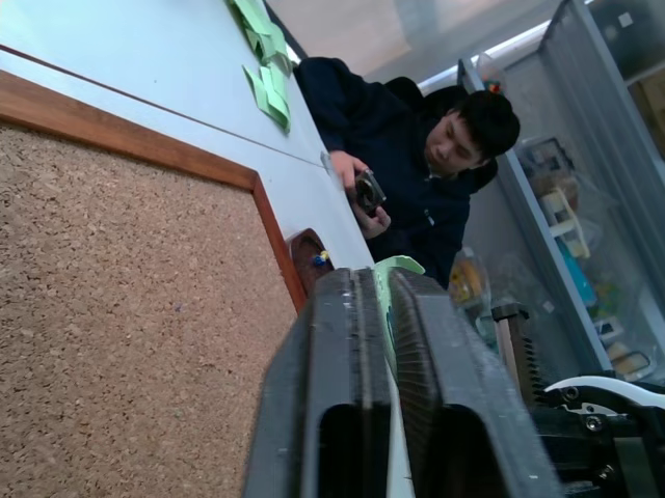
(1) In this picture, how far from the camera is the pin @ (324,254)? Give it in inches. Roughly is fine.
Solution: Roughly 15 inches.
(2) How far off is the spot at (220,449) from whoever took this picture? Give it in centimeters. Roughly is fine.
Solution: It's about 16 centimeters away.
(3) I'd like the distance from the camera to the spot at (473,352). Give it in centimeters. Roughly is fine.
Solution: Close to 7 centimeters.
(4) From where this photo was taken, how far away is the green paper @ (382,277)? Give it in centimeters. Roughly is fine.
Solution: It's about 10 centimeters away.
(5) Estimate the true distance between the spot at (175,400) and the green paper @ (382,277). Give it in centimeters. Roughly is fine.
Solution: About 10 centimeters apart.
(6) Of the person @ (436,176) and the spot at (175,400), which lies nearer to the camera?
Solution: The spot at (175,400) is nearer.
